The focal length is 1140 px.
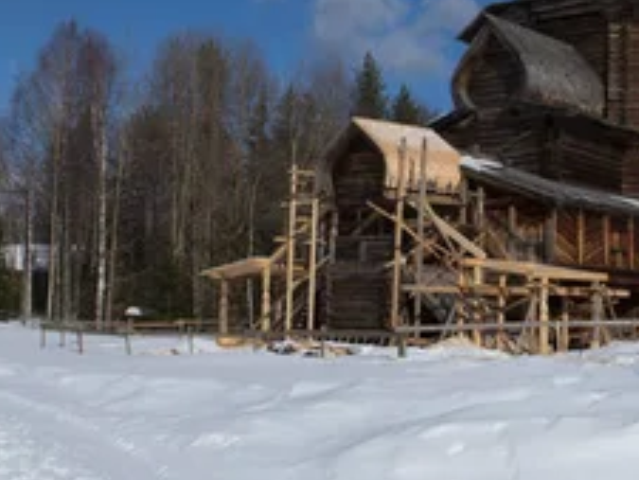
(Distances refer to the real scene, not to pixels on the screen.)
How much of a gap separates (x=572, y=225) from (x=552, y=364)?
839 cm

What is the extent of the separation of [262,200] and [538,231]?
27.9 metres

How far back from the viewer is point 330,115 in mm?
54517

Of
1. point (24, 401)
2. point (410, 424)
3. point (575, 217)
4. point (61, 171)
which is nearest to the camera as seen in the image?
point (410, 424)

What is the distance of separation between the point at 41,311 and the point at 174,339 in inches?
1038

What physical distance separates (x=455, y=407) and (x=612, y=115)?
726 inches

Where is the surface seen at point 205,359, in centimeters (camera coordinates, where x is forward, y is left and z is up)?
(2017, 192, -201)

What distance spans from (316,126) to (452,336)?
31028 mm

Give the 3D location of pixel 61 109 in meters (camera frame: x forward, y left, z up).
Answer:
(41.36, 9.14, 4.69)

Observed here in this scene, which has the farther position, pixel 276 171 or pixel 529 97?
pixel 276 171

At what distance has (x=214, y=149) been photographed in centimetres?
4891

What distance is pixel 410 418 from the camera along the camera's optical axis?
11353 mm

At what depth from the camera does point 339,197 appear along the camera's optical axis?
25631mm

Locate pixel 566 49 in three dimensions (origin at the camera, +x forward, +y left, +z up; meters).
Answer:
(28.48, -6.30, 4.84)

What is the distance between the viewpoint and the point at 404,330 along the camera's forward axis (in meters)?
18.8

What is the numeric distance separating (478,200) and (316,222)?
3.70 meters

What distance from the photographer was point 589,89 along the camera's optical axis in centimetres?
2800

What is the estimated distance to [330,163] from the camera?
2554 centimetres

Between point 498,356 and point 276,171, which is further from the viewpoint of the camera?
point 276,171

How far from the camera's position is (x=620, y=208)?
81.6ft

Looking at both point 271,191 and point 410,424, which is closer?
point 410,424

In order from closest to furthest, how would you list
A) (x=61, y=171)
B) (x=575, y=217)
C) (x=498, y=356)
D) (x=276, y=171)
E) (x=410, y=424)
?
(x=410, y=424) → (x=498, y=356) → (x=575, y=217) → (x=61, y=171) → (x=276, y=171)

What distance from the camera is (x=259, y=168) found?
51474 millimetres
